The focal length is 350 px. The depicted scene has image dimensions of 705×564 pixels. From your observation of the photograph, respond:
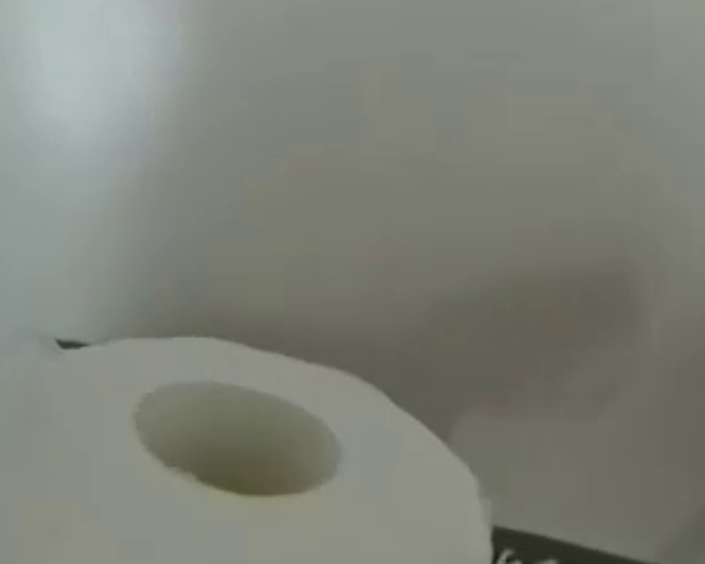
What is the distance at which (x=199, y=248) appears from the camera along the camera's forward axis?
11.4cm

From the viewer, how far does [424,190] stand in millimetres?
114

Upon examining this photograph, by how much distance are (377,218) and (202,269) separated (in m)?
0.062

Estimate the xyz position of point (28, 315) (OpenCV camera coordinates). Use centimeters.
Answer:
(-14.8, 1.0, 11.6)

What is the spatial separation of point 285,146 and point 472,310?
0.269ft

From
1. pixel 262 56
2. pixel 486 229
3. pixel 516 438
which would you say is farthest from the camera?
pixel 516 438

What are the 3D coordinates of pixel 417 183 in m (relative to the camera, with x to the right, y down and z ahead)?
(0.020, -0.030, 0.113)

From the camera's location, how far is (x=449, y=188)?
0.375 ft

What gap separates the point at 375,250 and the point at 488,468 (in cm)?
11.3

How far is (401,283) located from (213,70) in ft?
0.295

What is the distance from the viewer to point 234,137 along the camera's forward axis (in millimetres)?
104

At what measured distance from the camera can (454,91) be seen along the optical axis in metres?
0.105

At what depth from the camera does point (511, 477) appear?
6.14 inches

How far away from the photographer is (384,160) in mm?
110

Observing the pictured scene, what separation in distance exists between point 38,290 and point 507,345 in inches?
7.70

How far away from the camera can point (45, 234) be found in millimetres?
106

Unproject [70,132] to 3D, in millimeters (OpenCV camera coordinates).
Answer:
(-95, -60, 96)

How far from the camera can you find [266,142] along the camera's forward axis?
4.17 inches

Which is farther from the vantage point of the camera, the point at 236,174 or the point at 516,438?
the point at 516,438

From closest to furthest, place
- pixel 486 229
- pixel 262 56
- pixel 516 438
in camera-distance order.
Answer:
pixel 262 56 → pixel 486 229 → pixel 516 438

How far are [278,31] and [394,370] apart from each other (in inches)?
4.69

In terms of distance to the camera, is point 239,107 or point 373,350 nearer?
point 239,107
